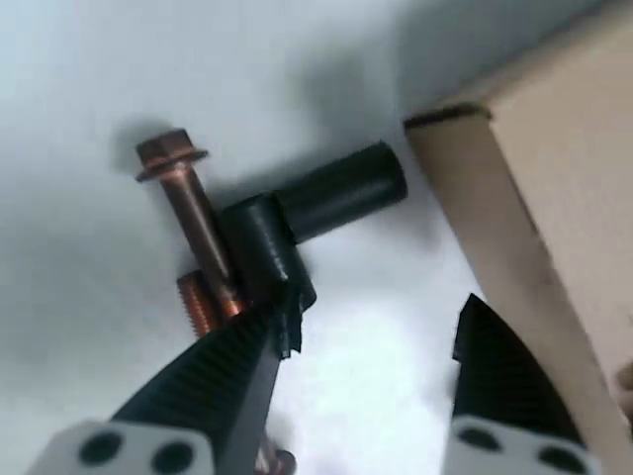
Seen from the camera, the bolt at <184, 214> lies at a depth of 0.11 m.
As far as I can tell, point <488, 294> is 0.13 m from the camera.
The photo places point <45, 157> at a depth of 0.12 m.
Looking through the camera, point <202, 69> is about 0.12 m away.
Of point <184, 276> and point <404, 406>, the shallower in depth is point <184, 276>.
